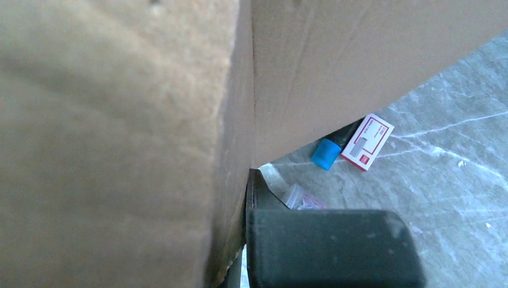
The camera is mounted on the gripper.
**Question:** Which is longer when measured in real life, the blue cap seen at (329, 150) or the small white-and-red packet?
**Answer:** the small white-and-red packet

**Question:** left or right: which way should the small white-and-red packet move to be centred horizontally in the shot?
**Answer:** left

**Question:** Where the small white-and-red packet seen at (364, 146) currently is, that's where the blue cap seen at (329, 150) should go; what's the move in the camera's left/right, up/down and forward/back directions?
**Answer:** right: 4.4 centimetres, then up: 0.4 centimetres, then back: 0.0 centimetres

